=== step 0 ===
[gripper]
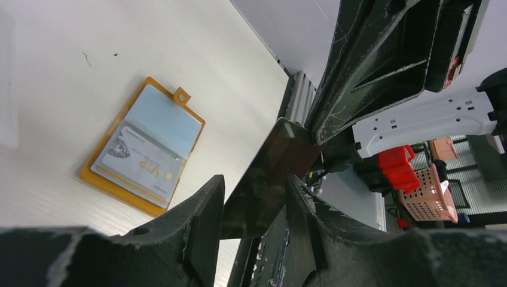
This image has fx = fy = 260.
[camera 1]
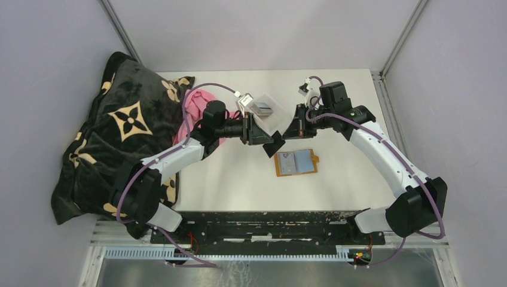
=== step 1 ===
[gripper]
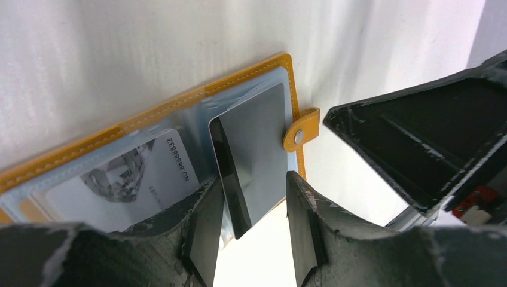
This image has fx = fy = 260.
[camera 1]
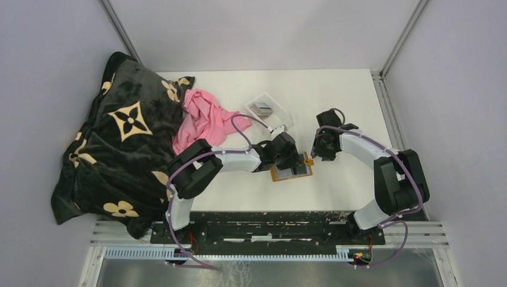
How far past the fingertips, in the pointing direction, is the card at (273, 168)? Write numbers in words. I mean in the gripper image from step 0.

six millimetres

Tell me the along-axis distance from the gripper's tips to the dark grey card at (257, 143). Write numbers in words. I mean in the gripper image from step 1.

fifteen millimetres

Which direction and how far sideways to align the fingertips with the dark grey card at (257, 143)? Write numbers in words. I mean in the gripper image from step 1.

two millimetres right

